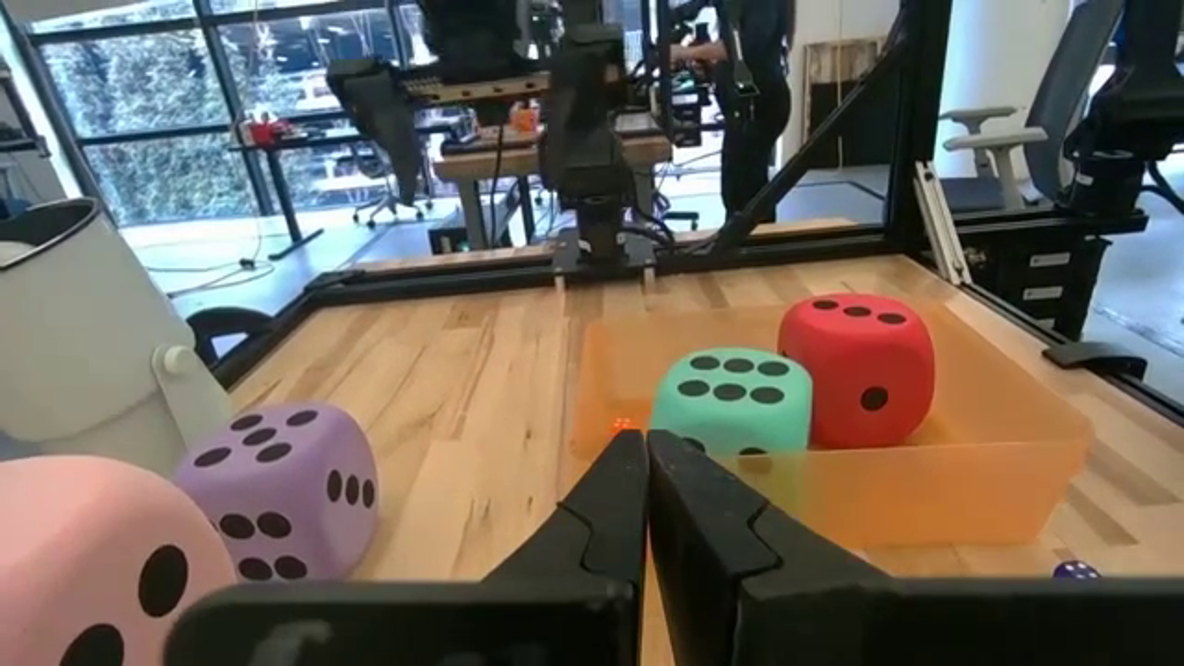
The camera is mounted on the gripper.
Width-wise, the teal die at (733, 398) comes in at 7.9cm.
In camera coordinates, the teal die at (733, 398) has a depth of 30.9cm.
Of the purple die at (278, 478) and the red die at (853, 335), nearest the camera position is the purple die.
